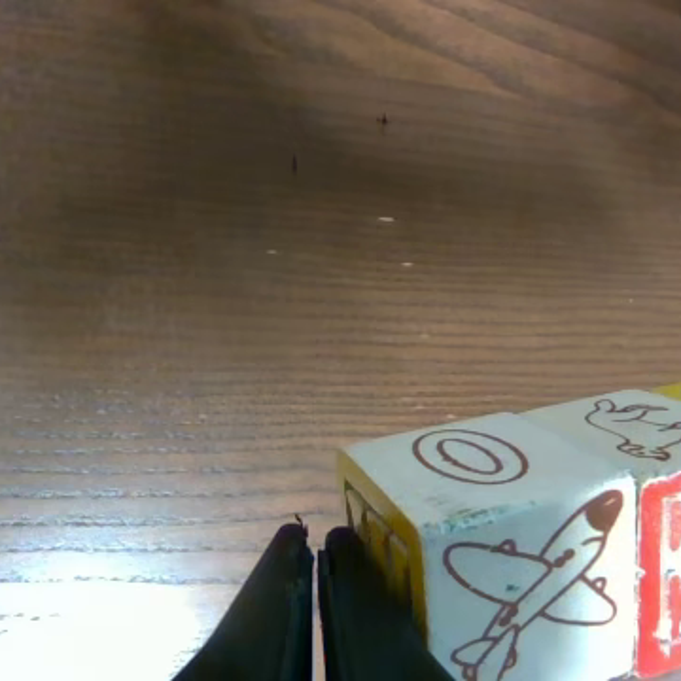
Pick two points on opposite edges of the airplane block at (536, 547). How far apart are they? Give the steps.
True size ≈ 3.6 cm
Endpoints: (371, 547), (634, 547)
Size in pixels = 634 − 371 = 263 px
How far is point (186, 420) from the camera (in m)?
0.195
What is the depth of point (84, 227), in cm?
18.5
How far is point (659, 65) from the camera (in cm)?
26.8
